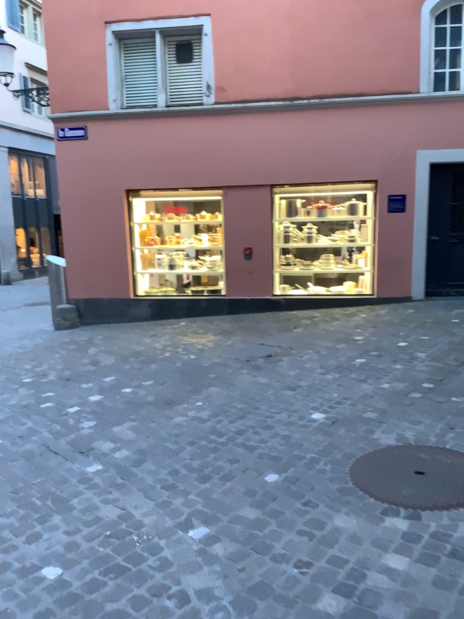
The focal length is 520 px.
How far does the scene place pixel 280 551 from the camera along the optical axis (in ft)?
7.00

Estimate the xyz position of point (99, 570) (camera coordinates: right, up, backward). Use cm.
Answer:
(-53, -107, -207)

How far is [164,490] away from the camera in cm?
272

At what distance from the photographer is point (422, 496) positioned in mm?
2490

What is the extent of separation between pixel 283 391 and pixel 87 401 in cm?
167

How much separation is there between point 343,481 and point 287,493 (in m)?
0.31

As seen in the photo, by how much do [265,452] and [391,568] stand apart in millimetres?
1205

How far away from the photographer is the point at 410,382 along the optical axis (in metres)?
4.20

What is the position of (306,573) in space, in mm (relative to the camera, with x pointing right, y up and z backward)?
(291, -1036, -1987)

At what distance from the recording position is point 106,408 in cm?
420

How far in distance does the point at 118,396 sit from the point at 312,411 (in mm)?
1748

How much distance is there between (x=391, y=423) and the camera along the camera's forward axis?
3.41 m

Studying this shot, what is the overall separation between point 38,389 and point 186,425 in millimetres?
1968

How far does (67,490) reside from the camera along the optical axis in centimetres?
280

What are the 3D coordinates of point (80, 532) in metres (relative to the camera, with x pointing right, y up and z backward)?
(-0.69, -1.05, -2.37)

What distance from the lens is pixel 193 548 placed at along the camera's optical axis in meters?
2.20

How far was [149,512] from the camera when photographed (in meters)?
2.51
